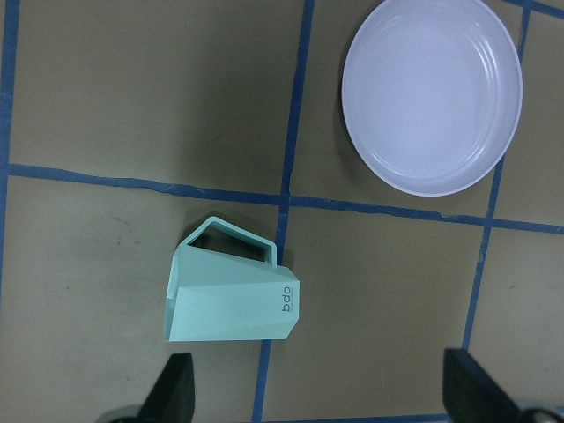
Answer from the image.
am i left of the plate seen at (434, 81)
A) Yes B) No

A) Yes

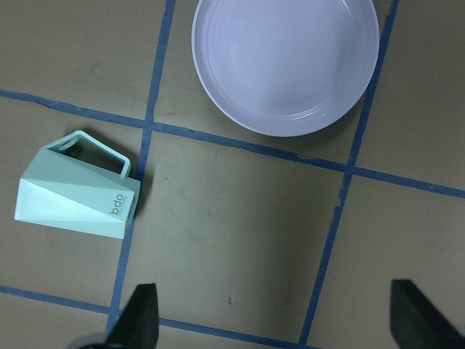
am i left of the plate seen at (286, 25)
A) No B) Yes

B) Yes

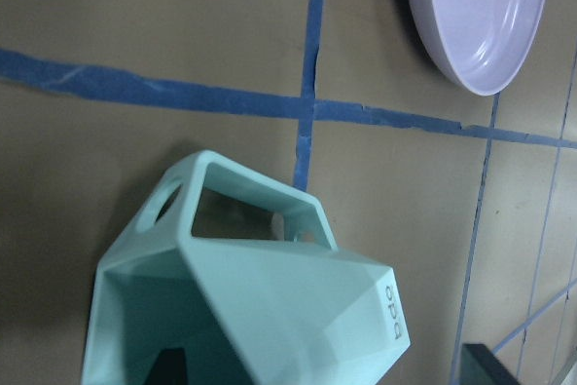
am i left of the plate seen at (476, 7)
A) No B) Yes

B) Yes

